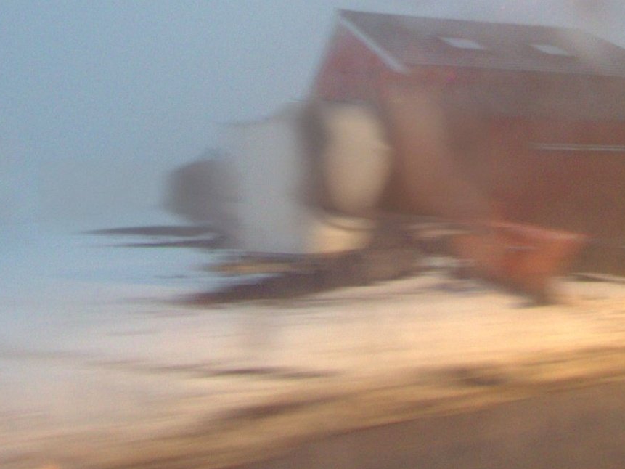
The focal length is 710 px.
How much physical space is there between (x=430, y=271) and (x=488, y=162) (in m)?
9.88

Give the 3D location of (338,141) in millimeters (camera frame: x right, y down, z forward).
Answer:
(372, -1234, 9868)

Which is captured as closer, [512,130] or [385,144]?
[385,144]

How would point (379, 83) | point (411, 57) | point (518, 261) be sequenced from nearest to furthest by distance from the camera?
point (518, 261) → point (411, 57) → point (379, 83)

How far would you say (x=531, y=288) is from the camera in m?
8.30

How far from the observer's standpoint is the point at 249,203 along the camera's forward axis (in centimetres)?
1019

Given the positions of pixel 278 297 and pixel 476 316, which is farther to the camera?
pixel 278 297

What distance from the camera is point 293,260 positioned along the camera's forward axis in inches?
385

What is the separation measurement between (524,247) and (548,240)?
0.53 meters

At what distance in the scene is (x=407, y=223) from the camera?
36.5 feet

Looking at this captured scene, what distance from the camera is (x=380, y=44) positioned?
1950cm

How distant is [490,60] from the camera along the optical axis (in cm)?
1888

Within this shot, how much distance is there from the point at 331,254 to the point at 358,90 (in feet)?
41.1

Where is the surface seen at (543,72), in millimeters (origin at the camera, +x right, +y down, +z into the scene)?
(6823, -4563, 20590)

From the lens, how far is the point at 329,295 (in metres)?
9.43

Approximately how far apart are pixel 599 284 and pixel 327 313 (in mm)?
4050

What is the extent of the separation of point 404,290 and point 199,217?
38.1 ft

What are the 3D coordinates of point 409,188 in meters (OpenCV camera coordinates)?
(1.53, -0.70, 11.19)

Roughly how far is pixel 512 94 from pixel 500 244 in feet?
40.3

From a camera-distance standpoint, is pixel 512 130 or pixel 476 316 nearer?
pixel 476 316

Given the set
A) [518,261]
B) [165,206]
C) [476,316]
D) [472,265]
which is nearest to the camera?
[476,316]

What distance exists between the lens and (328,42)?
970 inches

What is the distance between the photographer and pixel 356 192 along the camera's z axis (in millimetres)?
10172
